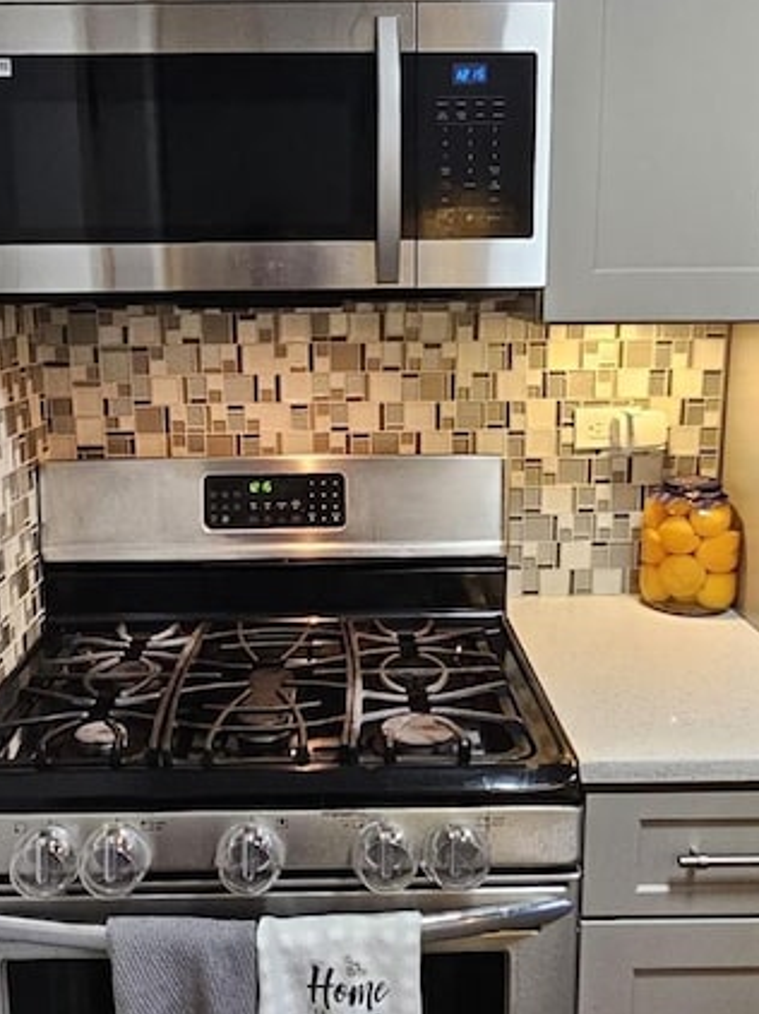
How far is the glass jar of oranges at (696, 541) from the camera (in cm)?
188.4
